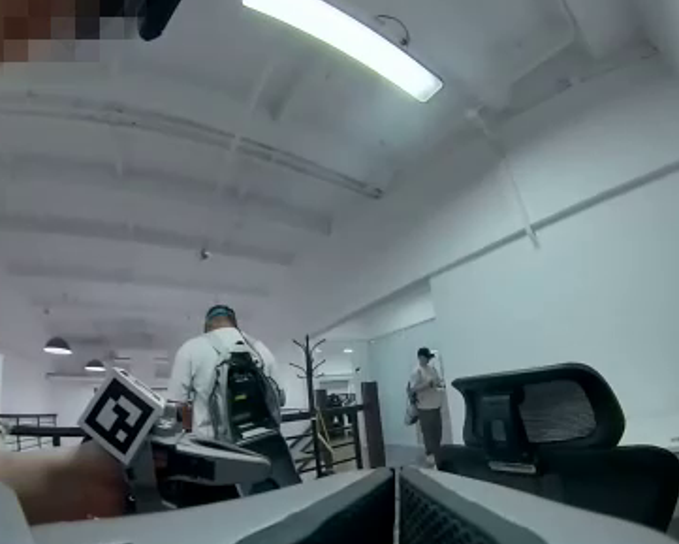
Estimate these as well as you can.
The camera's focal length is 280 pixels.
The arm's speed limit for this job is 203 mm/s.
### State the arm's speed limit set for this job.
203 mm/s

### The spot located at column 563, row 445 and point column 525, row 477: distance? (Unit: m)
0.1

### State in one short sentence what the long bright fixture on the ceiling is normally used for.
It is used to light up the room.

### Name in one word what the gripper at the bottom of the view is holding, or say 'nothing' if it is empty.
Nothing

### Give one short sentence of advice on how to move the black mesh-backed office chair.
Hold it firmly by its frame and move it slowly, keeping clear of people nearby.

